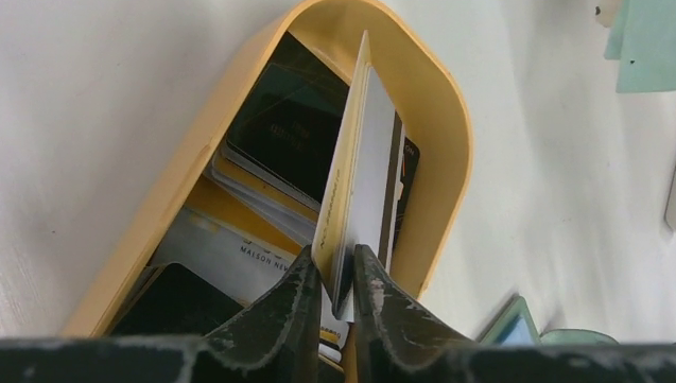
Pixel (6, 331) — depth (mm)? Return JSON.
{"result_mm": 136}
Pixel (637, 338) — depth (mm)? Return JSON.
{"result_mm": 386}
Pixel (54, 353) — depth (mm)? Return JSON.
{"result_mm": 33}
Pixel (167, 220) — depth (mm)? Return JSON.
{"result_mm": 126}
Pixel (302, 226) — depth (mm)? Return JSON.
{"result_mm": 170}
